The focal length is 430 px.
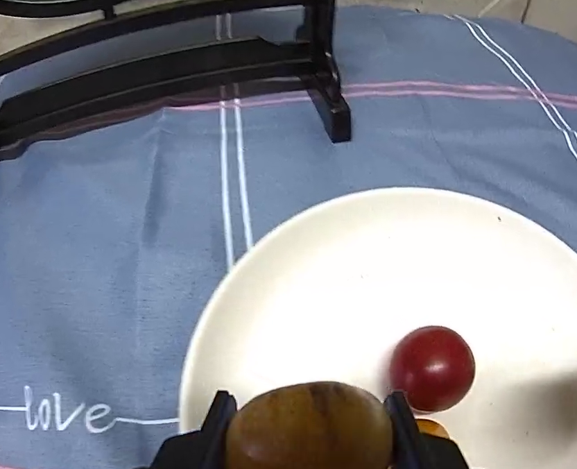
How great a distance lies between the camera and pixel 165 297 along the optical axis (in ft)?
0.80

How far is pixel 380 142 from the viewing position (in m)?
0.34

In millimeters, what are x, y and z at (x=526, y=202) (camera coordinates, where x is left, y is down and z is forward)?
(-180, -30, 289)

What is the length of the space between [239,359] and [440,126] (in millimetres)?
261

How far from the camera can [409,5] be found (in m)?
0.93

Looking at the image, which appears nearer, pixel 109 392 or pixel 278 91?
pixel 109 392

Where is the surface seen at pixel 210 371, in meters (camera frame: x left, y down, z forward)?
(0.037, 0.064, 0.191)

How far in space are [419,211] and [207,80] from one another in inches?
8.59

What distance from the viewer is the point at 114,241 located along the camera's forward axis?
27.3 centimetres

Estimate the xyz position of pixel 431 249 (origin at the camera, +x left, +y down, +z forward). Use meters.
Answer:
(-0.087, 0.008, 0.250)

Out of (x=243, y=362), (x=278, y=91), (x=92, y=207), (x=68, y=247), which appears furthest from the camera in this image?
(x=278, y=91)

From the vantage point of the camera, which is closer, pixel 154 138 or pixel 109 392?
pixel 109 392

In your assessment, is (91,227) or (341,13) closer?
(91,227)

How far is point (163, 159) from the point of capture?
32.7 centimetres

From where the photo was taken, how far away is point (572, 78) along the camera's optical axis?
15.93 inches

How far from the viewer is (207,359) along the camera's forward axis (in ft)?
0.63

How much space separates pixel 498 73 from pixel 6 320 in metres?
0.49

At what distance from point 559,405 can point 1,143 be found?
1.599 feet

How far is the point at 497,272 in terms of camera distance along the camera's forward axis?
24.0cm

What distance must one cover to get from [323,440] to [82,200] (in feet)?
0.93

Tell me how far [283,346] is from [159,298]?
8.3 cm

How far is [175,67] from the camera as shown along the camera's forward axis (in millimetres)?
339

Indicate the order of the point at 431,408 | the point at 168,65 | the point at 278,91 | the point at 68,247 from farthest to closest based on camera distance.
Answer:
the point at 278,91 > the point at 168,65 > the point at 68,247 > the point at 431,408
